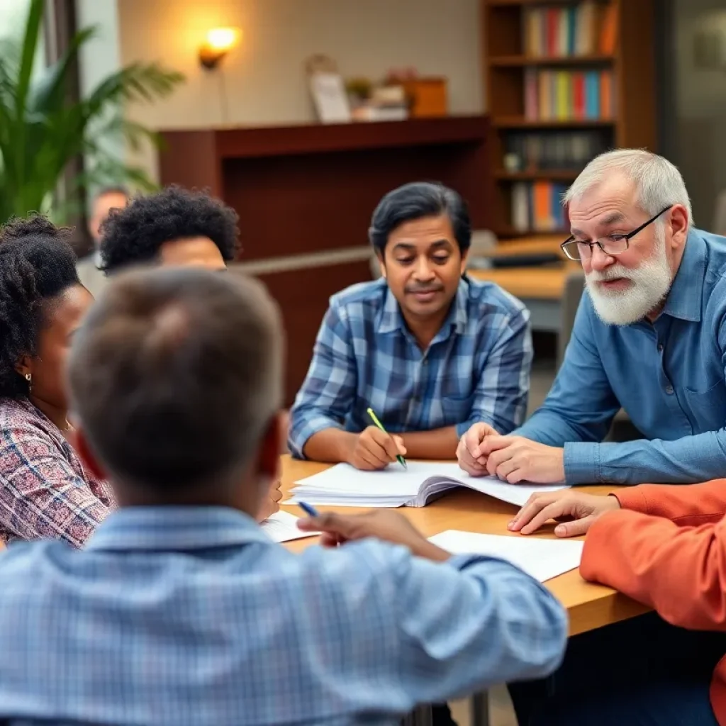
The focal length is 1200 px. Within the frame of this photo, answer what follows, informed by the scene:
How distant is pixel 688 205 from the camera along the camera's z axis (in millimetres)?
2344

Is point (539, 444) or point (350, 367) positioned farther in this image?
point (350, 367)

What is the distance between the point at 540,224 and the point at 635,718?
18.9 ft

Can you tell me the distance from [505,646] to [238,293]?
1.32ft

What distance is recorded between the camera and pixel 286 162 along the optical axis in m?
6.56

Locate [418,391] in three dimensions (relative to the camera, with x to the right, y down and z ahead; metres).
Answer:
(0.13, 0.06, 2.78)

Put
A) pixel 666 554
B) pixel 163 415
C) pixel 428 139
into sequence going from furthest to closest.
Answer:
pixel 428 139, pixel 666 554, pixel 163 415

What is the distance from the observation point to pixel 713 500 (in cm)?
183

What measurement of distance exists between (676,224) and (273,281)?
4282mm

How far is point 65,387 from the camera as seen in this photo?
3.35 feet

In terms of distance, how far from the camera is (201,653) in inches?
37.4

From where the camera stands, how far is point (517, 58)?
7238 mm

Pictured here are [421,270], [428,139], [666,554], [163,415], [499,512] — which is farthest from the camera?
[428,139]

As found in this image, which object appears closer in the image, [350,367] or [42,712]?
[42,712]

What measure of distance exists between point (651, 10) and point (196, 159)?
2.91 meters

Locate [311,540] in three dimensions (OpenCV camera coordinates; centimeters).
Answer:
(-8, 28, 191)

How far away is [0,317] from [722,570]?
42.5 inches

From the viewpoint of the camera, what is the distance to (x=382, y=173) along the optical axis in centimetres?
706

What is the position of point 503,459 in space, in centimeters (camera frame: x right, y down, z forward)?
(25, 17, 215)

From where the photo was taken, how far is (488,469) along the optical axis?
218 centimetres

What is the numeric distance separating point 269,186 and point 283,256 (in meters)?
0.39

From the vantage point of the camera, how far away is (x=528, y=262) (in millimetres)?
5031

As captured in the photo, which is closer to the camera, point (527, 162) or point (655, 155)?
point (655, 155)
